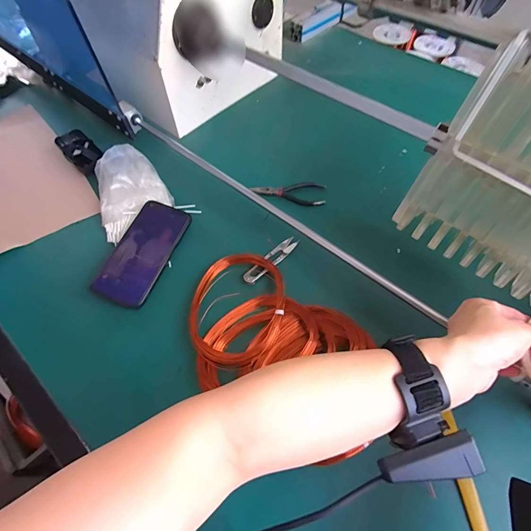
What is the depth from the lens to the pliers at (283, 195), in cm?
53.8
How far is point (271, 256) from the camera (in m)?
0.46
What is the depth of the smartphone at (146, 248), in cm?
47.5
